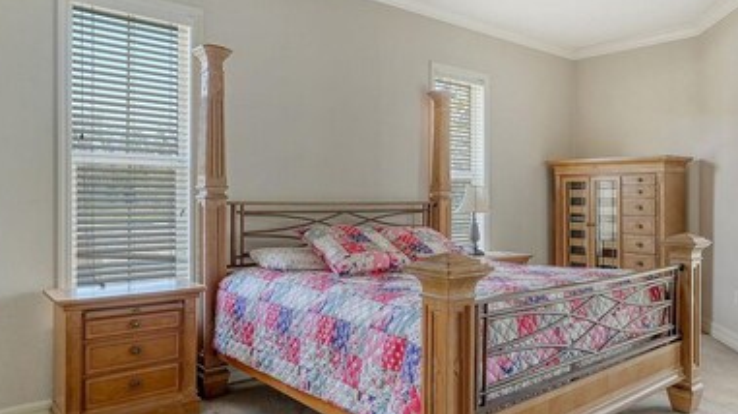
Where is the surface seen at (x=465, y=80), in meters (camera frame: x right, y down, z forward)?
(0.90, -1.16, 4.99)

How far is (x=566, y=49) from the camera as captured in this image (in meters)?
5.72

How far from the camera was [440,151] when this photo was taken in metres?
4.57

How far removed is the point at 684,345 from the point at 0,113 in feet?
12.4

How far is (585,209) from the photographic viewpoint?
5211 millimetres

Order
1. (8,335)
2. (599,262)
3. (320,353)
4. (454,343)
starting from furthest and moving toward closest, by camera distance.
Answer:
(599,262) > (8,335) > (320,353) > (454,343)

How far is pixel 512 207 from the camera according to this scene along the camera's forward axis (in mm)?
5360

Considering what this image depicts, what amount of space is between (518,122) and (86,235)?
12.4 ft

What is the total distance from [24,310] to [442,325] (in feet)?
8.09

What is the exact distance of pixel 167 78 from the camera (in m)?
3.65

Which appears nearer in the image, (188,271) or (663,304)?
(663,304)

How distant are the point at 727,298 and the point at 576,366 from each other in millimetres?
2812

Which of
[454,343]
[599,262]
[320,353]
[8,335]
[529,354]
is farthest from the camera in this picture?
[599,262]

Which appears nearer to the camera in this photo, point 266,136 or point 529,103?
point 266,136

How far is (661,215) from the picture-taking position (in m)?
4.57

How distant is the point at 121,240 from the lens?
11.5 feet

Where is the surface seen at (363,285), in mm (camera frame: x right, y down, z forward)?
(-11, 395, 2843)

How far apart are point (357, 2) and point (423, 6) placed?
0.63 meters

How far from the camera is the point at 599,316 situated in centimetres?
244

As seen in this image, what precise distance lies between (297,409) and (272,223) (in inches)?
49.6

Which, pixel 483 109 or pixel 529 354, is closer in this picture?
pixel 529 354

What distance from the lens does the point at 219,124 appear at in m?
3.57

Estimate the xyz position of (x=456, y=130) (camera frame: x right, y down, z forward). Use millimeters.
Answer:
(823, -705, 5064)
